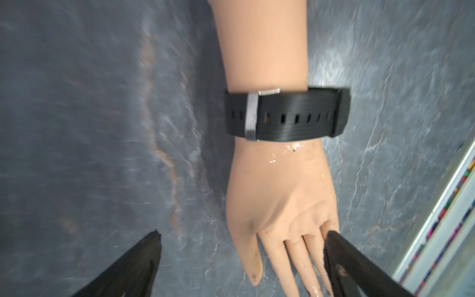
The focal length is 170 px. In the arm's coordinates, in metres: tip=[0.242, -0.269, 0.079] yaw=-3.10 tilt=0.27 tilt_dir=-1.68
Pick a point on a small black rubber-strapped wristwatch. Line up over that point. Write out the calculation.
Small black rubber-strapped wristwatch: at (271, 115)
Where the gripper would land: (236, 188)
Gap right in the picture ≈ 0.017 m
Gap up in the picture ≈ 0.065 m
Picture right, in the arm's axes = (cos(yaw), sin(yaw)) = (cos(-3.10), sin(-3.10)) = (-0.999, -0.042)
Picture up, in the arm's axes = (-sin(yaw), cos(yaw)) = (0.042, -0.999)
Move = gap right * picture right + gap up * picture up = 0.017 * (-0.999, -0.042) + 0.065 * (0.042, -0.999) = (-0.014, -0.066) m
Target = tip + move = (0.242, -0.269) + (-0.014, -0.066) = (0.228, -0.335) m
Length of the move = sqrt((-0.014)^2 + (-0.066)^2) = 0.067 m
Lined up to begin with (within 0.02 m)? 0.067 >= 0.02, so no
